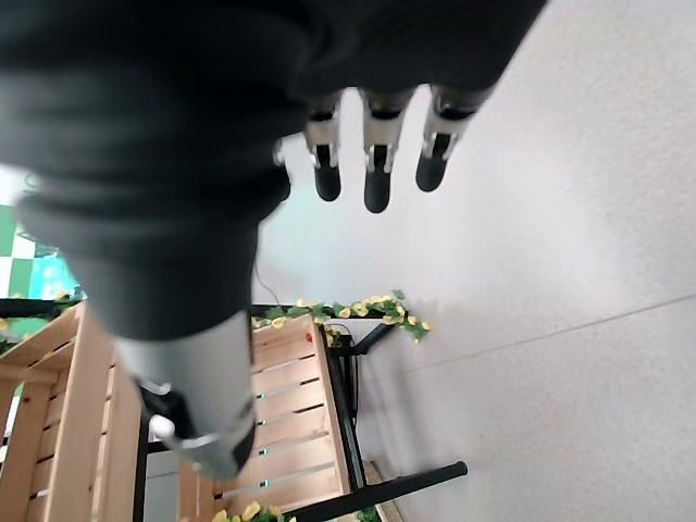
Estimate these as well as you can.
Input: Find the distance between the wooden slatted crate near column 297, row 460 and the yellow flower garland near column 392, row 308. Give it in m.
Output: about 0.439 meters
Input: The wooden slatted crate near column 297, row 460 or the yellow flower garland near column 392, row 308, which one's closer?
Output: the wooden slatted crate
